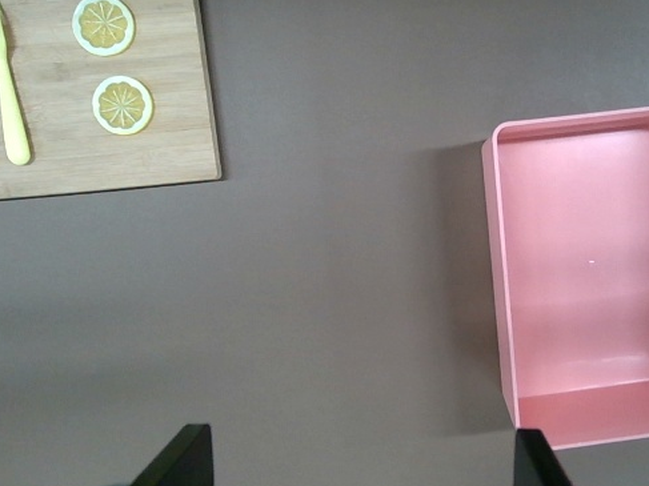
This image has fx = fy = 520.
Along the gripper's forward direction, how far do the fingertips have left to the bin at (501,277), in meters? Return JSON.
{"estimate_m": 0.343}
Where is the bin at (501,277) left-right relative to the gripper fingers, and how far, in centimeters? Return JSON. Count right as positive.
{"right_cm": 11.2}
